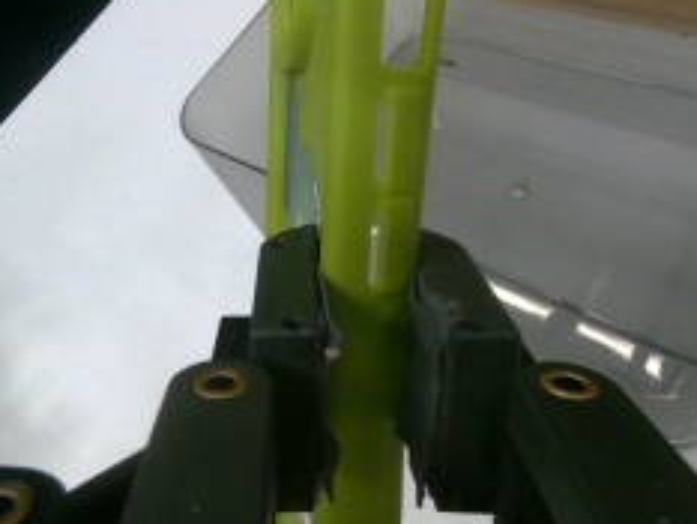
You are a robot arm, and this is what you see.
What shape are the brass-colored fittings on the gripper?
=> Round rings
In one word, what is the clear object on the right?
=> Container
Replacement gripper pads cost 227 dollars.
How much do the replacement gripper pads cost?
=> 227 dollars
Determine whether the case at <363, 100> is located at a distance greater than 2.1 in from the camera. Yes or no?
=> Yes
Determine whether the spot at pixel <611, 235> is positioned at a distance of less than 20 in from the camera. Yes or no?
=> Yes
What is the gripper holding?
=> A green phone case
